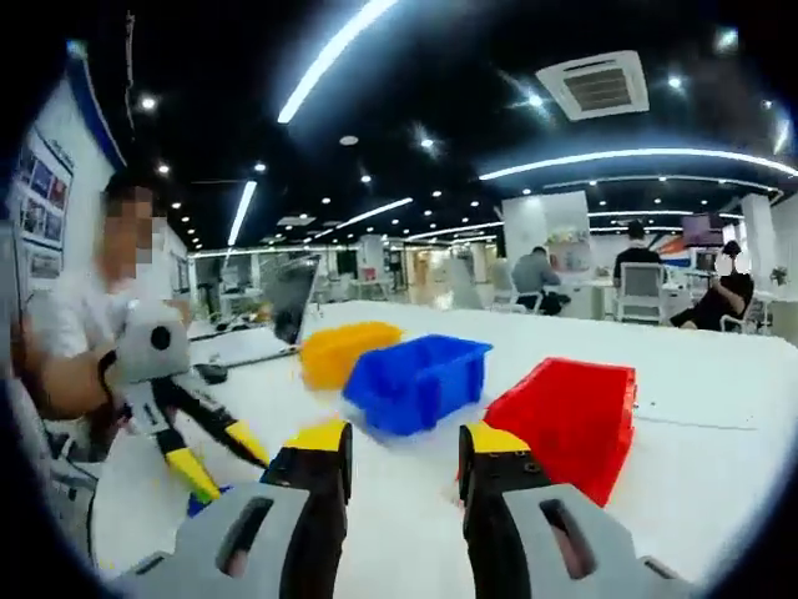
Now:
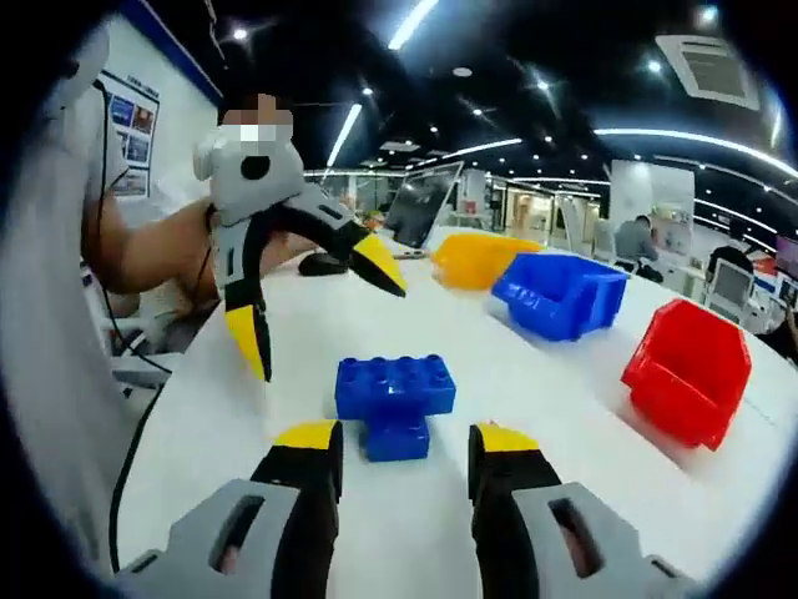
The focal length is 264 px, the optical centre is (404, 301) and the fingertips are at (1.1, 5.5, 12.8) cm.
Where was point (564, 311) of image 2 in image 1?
[410, 406]
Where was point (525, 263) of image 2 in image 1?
[372, 362]
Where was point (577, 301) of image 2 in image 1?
[418, 398]
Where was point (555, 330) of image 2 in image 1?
[405, 424]
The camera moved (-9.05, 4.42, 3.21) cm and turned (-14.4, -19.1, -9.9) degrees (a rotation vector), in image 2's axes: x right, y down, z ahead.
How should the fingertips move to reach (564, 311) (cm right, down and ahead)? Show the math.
Same point in image 1: (410, 406)
Lens distortion: too large to triangulate
Depth ≈ 23.4 cm
Right of the camera ≈ 16.3 cm
Down from the camera ≈ 1.0 cm
From the fingertips = (right, down, depth) - fingertips = (16.3, 1.0, 23.4) - (1.1, 5.5, 12.8) = (15.2, -4.5, 10.6) cm
If I closed now, would that point be between the fingertips? no
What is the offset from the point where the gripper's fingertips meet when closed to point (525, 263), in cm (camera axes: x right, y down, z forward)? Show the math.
Same point in image 1: (372, 362)
Lens distortion: too large to triangulate
Depth ≈ 32.2 cm
Right of the camera ≈ 16.0 cm
Down from the camera ≈ -5.0 cm
From the fingertips = (right, down, depth) - fingertips = (16.0, -5.0, 32.2) - (1.1, 5.5, 12.8) = (14.9, -10.5, 19.4) cm
If I closed now, would that point be between the fingertips? no
